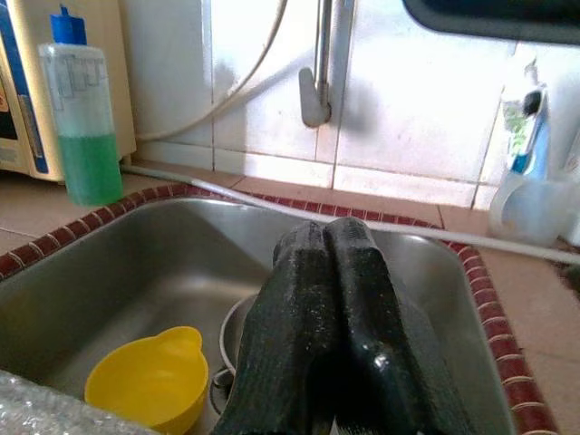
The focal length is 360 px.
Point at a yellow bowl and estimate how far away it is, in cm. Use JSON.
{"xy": [149, 381], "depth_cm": 36.1}
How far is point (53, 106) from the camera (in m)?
0.380
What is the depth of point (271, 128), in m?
0.525
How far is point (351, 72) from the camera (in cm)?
47.0
